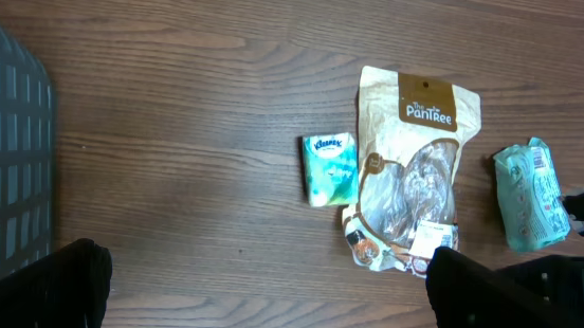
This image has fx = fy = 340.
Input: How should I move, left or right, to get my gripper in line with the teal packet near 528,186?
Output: right
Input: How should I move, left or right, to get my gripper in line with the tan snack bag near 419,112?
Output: right
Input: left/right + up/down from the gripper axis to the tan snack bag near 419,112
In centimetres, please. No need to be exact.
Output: right 17 centimetres and down 7 centimetres
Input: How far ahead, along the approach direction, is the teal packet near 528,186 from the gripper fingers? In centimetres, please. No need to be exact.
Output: 26 centimetres
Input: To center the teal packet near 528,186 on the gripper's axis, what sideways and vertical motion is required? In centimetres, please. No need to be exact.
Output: right 30 centimetres and down 15 centimetres
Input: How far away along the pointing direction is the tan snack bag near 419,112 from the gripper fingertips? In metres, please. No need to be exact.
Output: 0.29 metres
